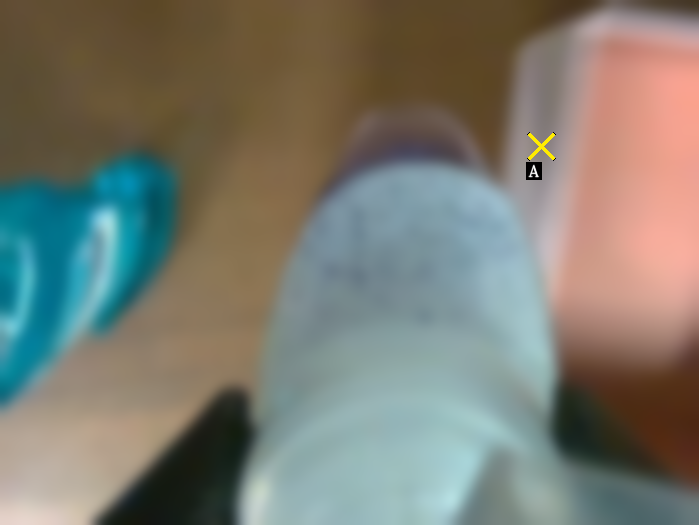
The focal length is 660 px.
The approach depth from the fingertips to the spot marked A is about 19 cm.
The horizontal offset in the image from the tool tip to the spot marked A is 5 cm to the right.
